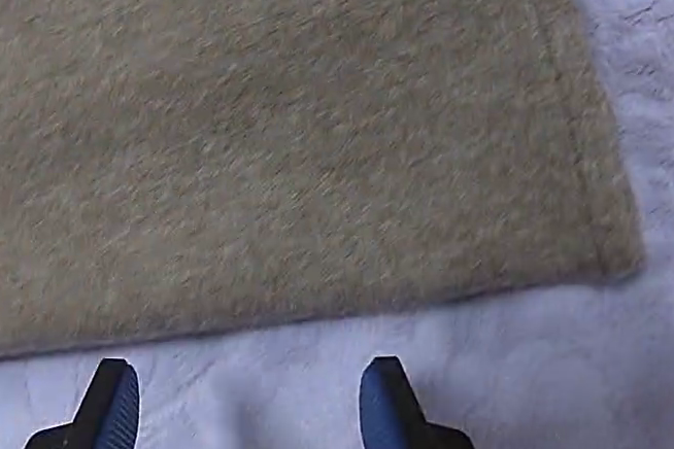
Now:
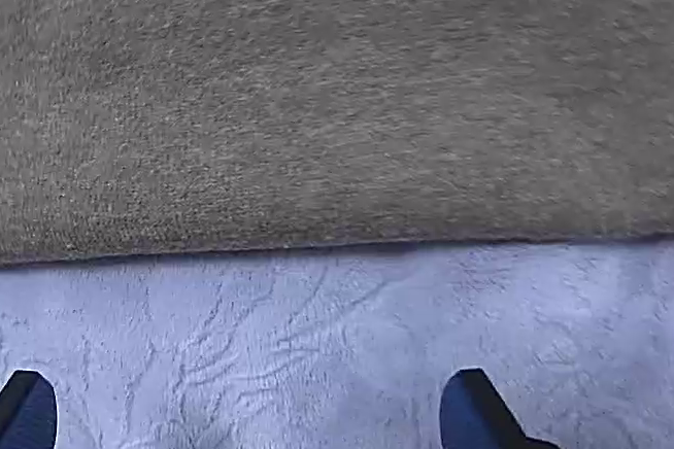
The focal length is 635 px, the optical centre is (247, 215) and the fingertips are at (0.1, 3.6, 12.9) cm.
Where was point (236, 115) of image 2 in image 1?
[49, 232]
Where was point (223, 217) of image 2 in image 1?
[51, 324]
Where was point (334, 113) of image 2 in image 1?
[125, 221]
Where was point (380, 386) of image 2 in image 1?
out of view
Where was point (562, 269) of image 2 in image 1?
[371, 338]
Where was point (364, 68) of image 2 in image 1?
[145, 173]
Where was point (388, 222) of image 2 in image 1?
[181, 319]
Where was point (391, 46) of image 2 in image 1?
[165, 149]
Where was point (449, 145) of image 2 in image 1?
[225, 239]
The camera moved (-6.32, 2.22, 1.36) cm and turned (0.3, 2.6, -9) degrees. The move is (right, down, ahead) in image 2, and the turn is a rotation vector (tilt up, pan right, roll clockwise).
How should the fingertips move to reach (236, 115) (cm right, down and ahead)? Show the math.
Same point in image 1: (49, 232)
Lens distortion: small
Without the rotation = (49, 232) rotated by (-0.3, -2.6, 9) degrees = (17, 202)
Shift in x = 17 - 236 = -219 px
Pixels from centre = 17 - 247 = -230 px
Depth = (focal length × move right - pixels from centre × move ahead) / shift = (635 × (-6.32) - (-230) × 1.36) / (-219) = (-4013.2 - (-312.8)) / (-219) = -3700.4 / (-219) = 16.9 cm
Right of the camera = (x - centre x) × depth / focal length = (236 - 247) × 16.9 / 635 = -0.3 cm
Down from the camera = (y - centre y) × depth / focal length = (115 - 215) × 16.9 / 635 = -2.7 cm
From the fingertips = (right, down, depth) - fingertips = (-0.3, -2.7, 16.9) - (0.1, 3.6, 12.9) = (-0.4, -6.3, 4.0) cm
Between the fingers? no
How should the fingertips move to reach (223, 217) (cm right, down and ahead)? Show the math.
Same point in image 1: (51, 324)
Lens distortion: small
Without the rotation = (51, 324) rotated by (-0.3, -2.6, 9) degrees = (4, 294)
Shift in x = 4 - 223 = -219 px
Pixels from centre = 4 - 247 = -243 px
Depth = (focal length × move right - pixels from centre × move ahead) / shift = (635 × (-6.32) - (-243) × 1.36) / (-219) = (-4013.2 - (-330.48)) / (-219) = -3682.72 / (-219) = 16.8 cm
Right of the camera = (x - centre x) × depth / focal length = (223 - 247) × 16.8 / 635 = -0.6 cm
Down from the camera = (y - centre y) × depth / focal length = (217 - 215) × 16.8 / 635 = 0.1 cm
From the fingertips = (right, down, depth) - fingertips = (-0.6, 0.1, 16.8) - (0.1, 3.6, 12.9) = (-0.7, -3.5, 3.9) cm
Between the fingers? no
